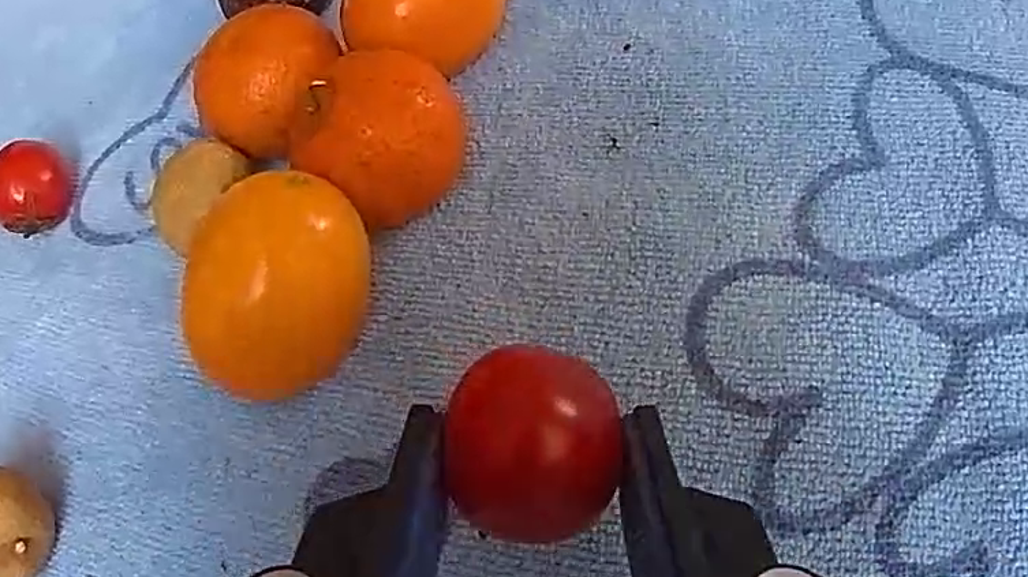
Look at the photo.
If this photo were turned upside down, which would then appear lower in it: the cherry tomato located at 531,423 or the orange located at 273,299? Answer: the orange
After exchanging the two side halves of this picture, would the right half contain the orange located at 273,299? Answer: yes
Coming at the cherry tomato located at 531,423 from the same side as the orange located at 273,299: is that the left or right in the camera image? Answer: left
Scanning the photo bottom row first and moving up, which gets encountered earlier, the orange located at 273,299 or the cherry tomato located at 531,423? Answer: the cherry tomato
